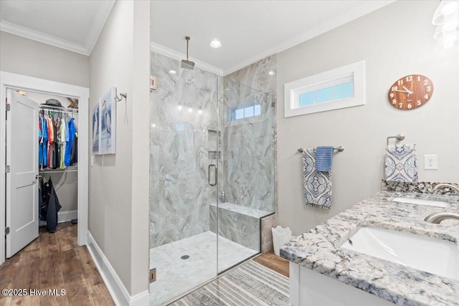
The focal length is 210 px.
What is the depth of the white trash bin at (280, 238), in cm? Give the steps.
Endpoints: (279, 225), (279, 255)
Physical span ≈ 36.7 cm
Span in the image = 255 - 225 = 30 px
Depth = focal length × physical span / span in the image = 210 × 36.7 / 30 = 256.9 cm
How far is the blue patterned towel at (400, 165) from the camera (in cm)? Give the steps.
Endpoints: (400, 143), (400, 182)
Physical span ≈ 32.6 cm
Span in the image = 182 - 143 = 39 px
Depth = focal length × physical span / span in the image = 210 × 32.6 / 39 = 175.5 cm
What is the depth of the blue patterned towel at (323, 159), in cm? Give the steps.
Endpoints: (324, 146), (324, 172)
Physical span ≈ 27.9 cm
Span in the image = 172 - 146 = 26 px
Depth = focal length × physical span / span in the image = 210 × 27.9 / 26 = 225.3 cm
